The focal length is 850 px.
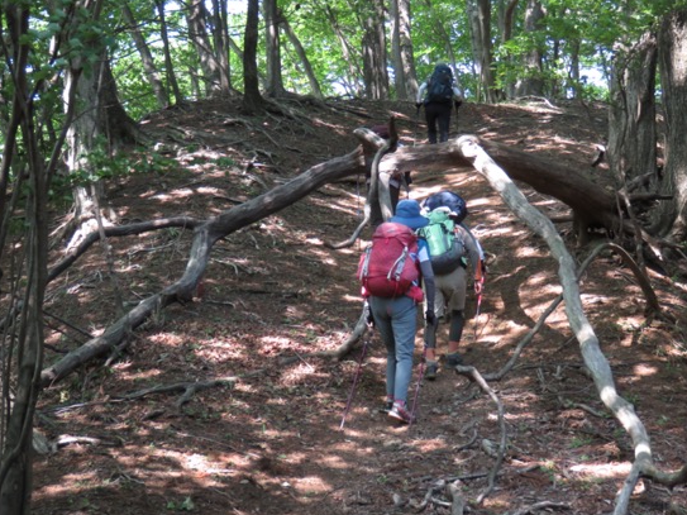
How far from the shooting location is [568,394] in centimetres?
758

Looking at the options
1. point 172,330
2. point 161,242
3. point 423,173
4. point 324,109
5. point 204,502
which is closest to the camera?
point 204,502

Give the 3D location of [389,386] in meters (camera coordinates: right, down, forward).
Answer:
(0.41, 1.17, 7.64)

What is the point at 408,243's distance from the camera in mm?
7408

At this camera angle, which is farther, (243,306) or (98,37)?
(243,306)

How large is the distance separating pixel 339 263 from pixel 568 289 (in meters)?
4.94

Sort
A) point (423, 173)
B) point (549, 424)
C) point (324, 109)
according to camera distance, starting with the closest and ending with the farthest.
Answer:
point (549, 424)
point (423, 173)
point (324, 109)

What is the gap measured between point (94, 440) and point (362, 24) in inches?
691

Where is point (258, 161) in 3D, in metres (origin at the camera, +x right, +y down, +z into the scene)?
(-1.44, -1.64, 14.53)

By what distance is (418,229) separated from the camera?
27.0ft

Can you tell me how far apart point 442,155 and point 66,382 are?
16.7 feet

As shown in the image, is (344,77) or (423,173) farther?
(344,77)

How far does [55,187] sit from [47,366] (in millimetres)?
4089

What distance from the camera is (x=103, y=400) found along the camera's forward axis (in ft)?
23.9

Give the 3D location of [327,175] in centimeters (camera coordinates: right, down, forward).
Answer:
(-21, -106, 1093)

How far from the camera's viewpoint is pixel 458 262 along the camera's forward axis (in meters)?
8.39

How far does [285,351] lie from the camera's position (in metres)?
8.62

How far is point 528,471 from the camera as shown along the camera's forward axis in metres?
6.19

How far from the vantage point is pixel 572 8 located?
1046 cm

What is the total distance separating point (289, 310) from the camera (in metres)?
9.62

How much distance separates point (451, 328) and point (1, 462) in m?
5.38

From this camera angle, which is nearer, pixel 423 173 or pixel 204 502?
pixel 204 502

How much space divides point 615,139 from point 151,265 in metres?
7.14
